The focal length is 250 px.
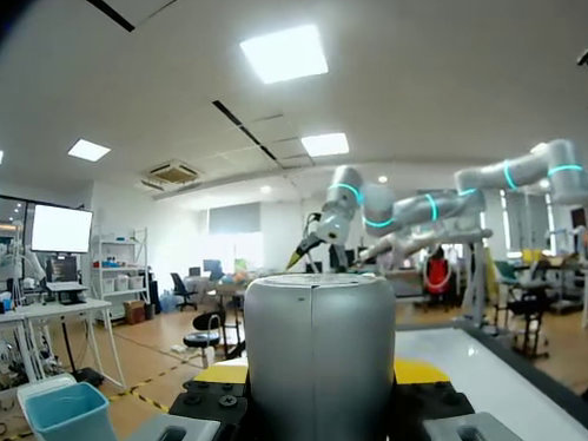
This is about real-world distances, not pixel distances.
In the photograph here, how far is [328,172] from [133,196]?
390.7 centimetres

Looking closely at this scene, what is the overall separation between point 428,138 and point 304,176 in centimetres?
221.3

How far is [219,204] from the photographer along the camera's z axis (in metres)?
5.62

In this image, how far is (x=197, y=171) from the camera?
415.1 centimetres

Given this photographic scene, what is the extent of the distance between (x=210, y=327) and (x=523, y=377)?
1.78 metres

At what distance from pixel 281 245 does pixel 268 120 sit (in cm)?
288.7

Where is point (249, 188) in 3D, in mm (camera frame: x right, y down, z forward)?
(-880, -642, 4825)

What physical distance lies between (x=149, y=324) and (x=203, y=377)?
14.409 ft

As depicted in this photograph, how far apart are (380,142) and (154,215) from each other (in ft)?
14.93

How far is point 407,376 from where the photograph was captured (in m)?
0.07

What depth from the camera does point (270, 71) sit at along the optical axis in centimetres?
186.6

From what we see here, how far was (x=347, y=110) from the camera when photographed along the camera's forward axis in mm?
2594

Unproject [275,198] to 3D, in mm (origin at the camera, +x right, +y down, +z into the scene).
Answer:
(-407, -469, 5341)

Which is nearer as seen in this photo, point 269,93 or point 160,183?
point 269,93

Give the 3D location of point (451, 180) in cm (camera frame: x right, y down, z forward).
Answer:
(311.2, -89.3, 425.7)

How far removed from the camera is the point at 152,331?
3.04 m

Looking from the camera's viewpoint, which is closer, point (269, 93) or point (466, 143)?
point (269, 93)

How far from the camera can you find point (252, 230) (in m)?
5.32

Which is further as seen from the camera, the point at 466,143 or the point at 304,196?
the point at 304,196

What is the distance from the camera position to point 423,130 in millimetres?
2828

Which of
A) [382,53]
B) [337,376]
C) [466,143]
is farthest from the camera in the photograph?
[466,143]

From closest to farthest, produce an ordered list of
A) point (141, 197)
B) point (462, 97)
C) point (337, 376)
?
point (337, 376), point (462, 97), point (141, 197)

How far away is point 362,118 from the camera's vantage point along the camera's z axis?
2.74 metres
